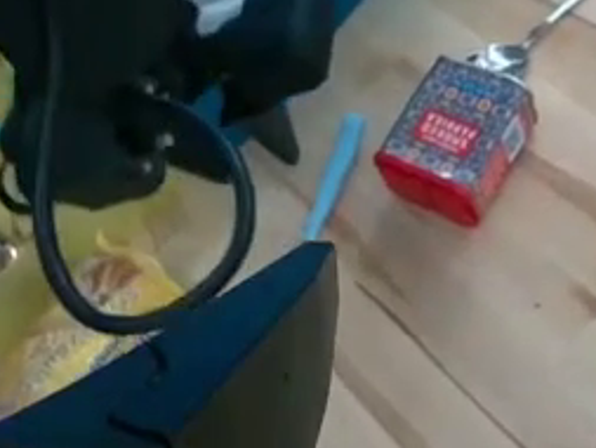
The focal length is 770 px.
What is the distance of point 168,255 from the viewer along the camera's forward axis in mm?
530

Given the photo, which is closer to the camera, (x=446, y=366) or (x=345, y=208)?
(x=446, y=366)

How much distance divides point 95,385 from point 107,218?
47.0 cm

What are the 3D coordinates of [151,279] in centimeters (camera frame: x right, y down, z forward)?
(-8.6, 3.3, 50.8)

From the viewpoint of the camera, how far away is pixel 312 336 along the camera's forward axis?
93 mm

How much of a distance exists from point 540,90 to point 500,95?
0.191 ft

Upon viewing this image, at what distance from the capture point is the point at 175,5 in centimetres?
29.4

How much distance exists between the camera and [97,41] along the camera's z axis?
0.931 feet

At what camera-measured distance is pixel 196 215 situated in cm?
53.4

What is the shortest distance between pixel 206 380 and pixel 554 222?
0.39m

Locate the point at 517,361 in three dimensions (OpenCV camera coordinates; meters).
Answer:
(0.118, 0.075, 0.410)

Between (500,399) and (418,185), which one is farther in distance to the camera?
(418,185)

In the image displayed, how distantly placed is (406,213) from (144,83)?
205mm

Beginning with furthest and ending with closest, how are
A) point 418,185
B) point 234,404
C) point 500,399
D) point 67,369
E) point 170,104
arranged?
point 67,369 > point 418,185 > point 500,399 > point 170,104 > point 234,404

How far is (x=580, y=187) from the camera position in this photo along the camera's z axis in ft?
1.42

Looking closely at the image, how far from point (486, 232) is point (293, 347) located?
1.230ft

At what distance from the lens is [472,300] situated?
1.421 feet

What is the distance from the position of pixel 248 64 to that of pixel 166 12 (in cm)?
6.2

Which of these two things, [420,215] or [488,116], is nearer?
[488,116]

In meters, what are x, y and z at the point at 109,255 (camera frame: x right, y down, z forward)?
(-0.116, 0.019, 0.528)

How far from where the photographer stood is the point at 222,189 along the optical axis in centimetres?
53.6

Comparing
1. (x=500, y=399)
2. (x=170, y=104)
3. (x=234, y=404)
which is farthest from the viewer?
(x=500, y=399)

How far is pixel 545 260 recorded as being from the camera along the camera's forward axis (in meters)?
0.42
